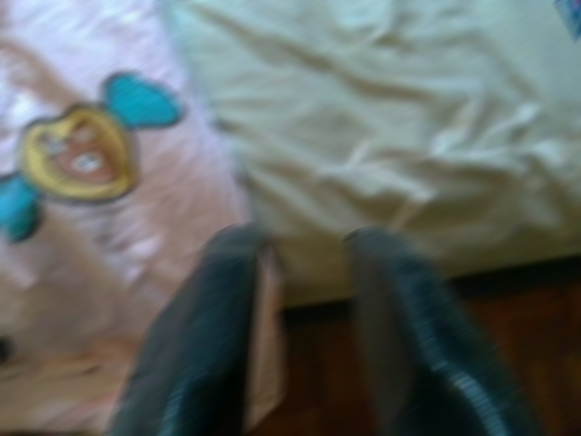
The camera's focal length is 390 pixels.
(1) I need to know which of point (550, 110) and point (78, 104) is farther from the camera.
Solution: Point (550, 110)
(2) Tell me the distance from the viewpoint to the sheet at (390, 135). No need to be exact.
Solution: Roughly 0.31 metres
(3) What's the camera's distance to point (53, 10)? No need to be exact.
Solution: Roughly 0.29 metres
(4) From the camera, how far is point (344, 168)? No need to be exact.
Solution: Roughly 0.30 metres
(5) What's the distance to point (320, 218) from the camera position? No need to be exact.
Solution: Roughly 0.29 metres
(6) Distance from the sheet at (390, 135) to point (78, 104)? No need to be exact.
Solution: Roughly 0.24 metres
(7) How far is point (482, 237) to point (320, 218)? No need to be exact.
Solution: Roughly 0.15 metres
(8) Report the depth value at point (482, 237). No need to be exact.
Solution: Roughly 0.33 metres
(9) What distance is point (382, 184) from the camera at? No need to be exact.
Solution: Roughly 0.30 metres
